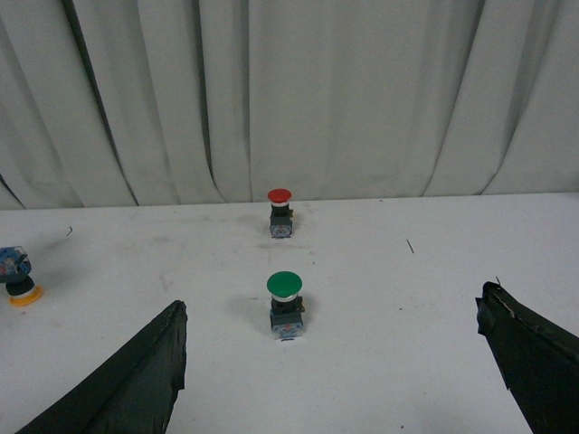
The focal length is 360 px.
The fingertips would draw even with the round cap located at x=284, y=284 after a forward move of 0.226 m.
